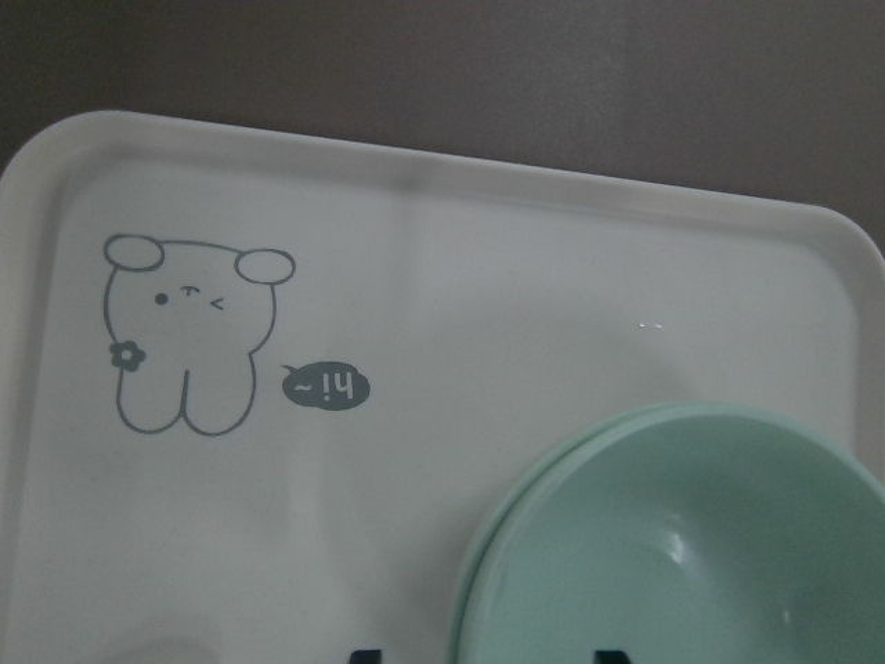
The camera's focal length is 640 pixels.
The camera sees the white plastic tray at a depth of 8 inches.
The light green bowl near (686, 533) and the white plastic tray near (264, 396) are 6 inches apart.
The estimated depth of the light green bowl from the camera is 8 inches.
